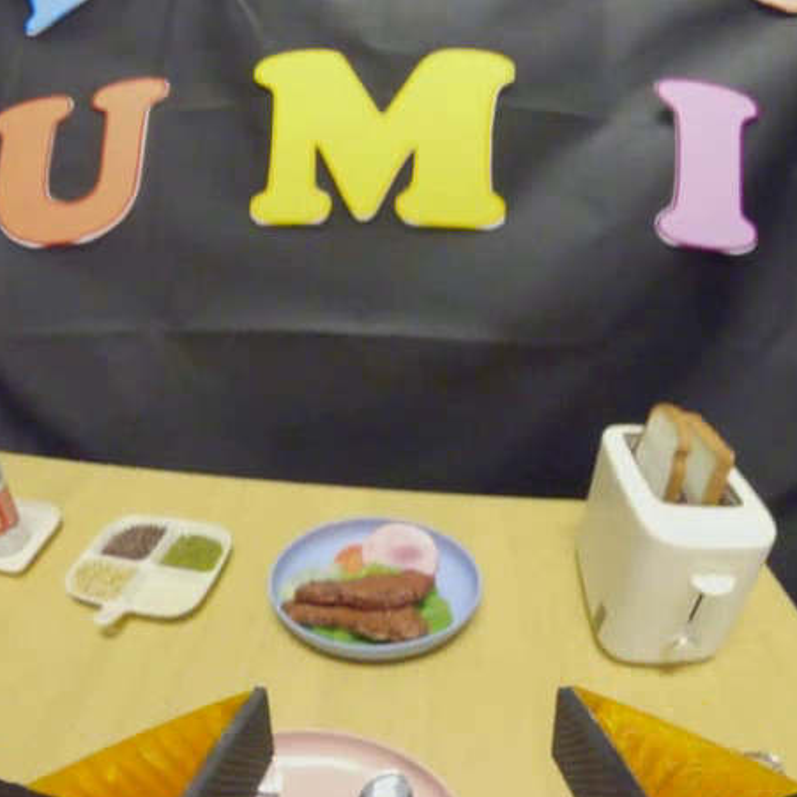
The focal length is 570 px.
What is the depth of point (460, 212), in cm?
68.0
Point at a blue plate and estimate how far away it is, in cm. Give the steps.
Position in the image: (304, 562)
Edge pixels: (269, 589), (479, 589)
Size in pixels = 479 - 269 = 210 px
Physical size ≈ 20.8 cm
Distance from the camera = focal length · physical size / size in pixels = 570 · 20.8 / 210 = 56.5 cm
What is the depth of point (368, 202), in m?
0.669
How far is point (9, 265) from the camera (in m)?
0.657
